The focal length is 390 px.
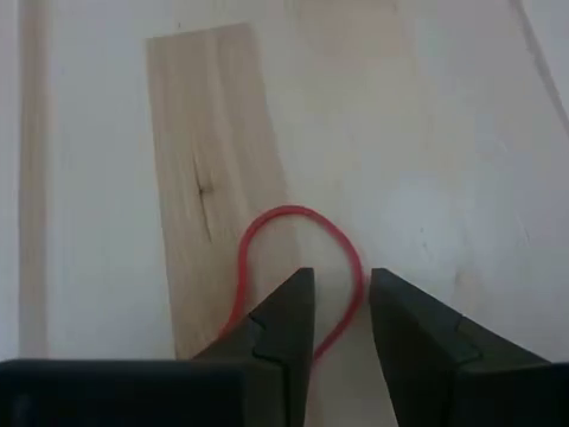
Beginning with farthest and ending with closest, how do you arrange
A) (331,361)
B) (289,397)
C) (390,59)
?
(390,59)
(331,361)
(289,397)

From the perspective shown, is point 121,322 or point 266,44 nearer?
point 121,322

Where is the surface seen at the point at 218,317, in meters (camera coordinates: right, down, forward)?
(-0.019, 0.030, 0.112)

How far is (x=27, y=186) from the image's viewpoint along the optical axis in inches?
4.96

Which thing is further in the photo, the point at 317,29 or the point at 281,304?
the point at 317,29

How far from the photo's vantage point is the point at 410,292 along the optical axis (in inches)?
3.40

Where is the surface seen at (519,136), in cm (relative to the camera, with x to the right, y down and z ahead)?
(7.6, -2.5, 11.9)

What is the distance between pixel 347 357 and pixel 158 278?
0.06 metres

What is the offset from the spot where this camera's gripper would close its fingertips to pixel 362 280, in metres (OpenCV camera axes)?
(0.006, 0.000, 0.004)

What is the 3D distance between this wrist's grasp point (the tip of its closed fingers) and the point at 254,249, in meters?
0.03

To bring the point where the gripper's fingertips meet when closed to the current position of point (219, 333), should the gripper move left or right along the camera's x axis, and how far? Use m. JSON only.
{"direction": "left", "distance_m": 0.035}

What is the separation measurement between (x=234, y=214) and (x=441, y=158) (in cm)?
6.7

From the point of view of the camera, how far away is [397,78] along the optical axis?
12.7 centimetres

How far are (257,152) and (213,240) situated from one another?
0.03m

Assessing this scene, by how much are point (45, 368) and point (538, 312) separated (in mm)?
118

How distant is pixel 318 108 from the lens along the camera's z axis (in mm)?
126

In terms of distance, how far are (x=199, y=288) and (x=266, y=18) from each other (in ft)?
0.31

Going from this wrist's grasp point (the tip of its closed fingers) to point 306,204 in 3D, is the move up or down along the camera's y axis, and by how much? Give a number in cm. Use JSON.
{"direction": "up", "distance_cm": 2.2}

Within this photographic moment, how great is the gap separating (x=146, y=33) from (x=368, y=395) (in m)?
0.14

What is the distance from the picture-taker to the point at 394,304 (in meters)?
0.08

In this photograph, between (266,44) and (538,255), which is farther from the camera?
(266,44)

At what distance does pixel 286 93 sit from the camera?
0.421 feet

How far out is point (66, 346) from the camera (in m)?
0.11

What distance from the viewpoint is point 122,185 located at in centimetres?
12.4

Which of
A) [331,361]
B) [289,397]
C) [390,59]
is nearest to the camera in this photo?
[289,397]

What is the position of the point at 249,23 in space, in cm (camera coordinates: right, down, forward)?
(-1.2, -6.7, 13.6)

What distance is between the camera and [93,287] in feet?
0.38
